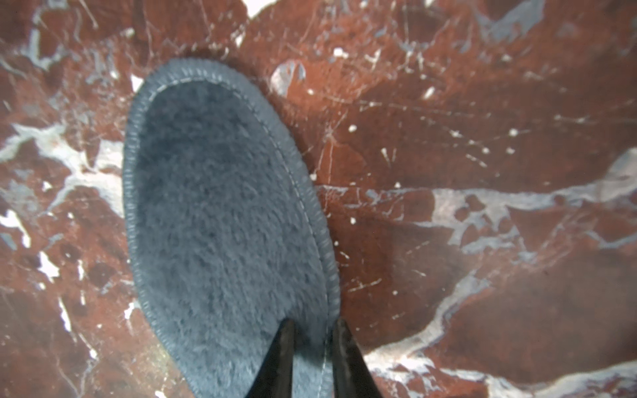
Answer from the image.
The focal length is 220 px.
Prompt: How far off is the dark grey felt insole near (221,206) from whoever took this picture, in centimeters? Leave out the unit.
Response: 8.4

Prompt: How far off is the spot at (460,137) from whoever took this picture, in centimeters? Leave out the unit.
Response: 7.4

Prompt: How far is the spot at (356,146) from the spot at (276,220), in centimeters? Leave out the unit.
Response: 3.8

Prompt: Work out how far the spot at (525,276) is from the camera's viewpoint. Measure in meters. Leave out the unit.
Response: 0.083

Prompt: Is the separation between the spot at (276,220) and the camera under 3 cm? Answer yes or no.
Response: no

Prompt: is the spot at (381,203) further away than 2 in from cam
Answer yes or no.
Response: yes

